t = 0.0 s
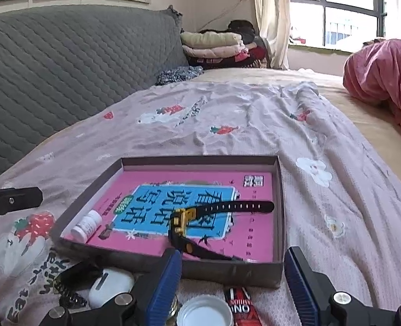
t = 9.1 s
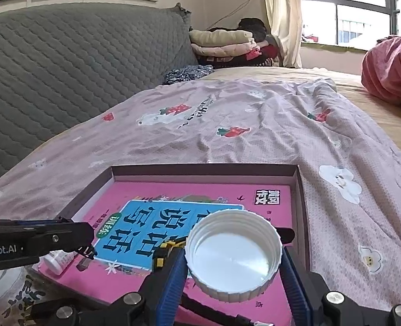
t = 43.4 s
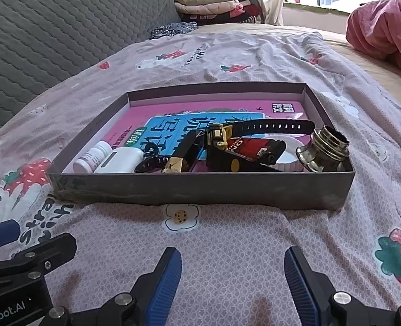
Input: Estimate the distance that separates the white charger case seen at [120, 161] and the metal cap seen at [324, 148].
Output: 7.5 in
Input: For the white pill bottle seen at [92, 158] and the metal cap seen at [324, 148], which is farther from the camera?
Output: The white pill bottle
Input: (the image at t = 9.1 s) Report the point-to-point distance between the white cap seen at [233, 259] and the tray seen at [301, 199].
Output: 6.3 in
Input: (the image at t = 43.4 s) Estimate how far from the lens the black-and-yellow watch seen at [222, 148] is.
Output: 7.8 in
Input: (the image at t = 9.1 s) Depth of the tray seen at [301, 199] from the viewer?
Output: 9.6 in
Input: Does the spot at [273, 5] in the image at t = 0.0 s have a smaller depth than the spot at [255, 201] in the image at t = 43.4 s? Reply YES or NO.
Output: NO
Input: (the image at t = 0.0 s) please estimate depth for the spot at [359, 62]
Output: 30.4 in
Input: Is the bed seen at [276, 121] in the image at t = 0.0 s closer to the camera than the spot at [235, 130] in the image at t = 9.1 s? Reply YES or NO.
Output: NO
